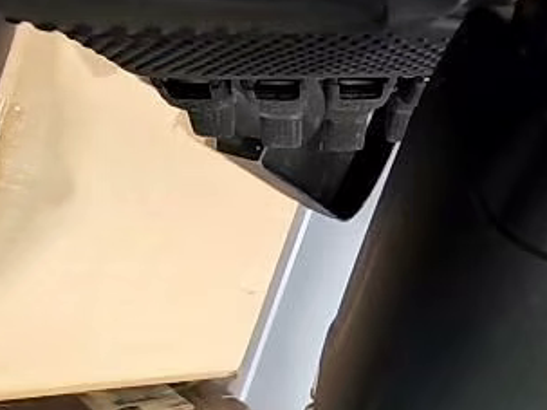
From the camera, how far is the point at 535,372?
6.3cm

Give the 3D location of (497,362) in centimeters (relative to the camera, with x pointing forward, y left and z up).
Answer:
(6.4, -2.7, -1.9)

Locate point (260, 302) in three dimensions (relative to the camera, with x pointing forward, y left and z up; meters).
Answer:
(0.459, 0.009, -0.080)

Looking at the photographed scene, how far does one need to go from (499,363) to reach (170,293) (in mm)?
342

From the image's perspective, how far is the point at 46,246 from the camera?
31.3 centimetres

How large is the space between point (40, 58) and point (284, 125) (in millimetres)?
198

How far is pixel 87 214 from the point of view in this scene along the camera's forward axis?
0.323 metres

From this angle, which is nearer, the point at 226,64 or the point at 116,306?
the point at 226,64

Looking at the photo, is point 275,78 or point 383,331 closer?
point 383,331

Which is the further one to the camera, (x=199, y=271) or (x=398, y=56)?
(x=199, y=271)

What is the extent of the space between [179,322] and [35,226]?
138 millimetres

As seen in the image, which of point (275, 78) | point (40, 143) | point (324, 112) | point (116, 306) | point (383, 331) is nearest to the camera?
point (383, 331)

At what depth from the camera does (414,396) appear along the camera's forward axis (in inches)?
2.78

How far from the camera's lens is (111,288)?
352 millimetres

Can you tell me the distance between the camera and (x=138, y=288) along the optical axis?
1.207 feet

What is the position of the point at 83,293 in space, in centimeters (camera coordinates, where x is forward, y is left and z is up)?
(34.1, 11.2, -5.2)

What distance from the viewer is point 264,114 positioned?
116mm

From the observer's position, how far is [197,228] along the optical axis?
386 millimetres

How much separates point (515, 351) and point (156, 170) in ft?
0.989

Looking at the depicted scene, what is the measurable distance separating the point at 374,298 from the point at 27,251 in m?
0.275

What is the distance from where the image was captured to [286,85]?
10.4 cm

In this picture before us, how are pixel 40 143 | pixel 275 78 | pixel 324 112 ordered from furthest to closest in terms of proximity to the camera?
pixel 40 143, pixel 324 112, pixel 275 78

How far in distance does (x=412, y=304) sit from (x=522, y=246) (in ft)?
0.053
